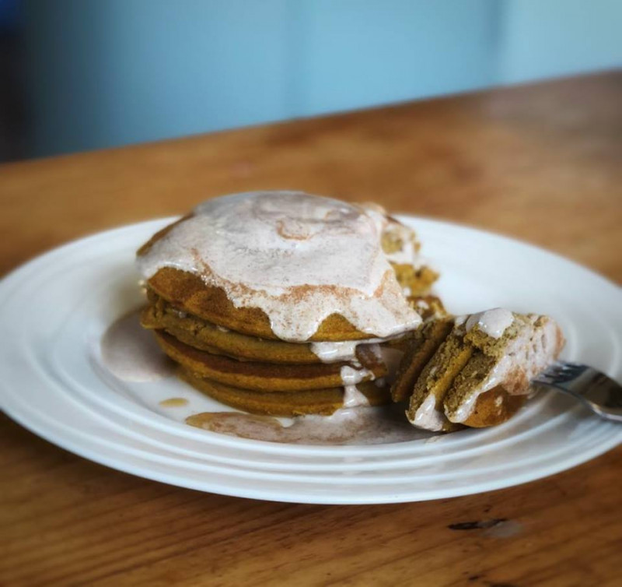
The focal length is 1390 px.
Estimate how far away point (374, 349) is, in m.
0.55
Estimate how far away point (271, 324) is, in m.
0.53
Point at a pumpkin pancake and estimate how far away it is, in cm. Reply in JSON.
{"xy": [286, 299], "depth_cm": 53.2}
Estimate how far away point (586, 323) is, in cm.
60.5
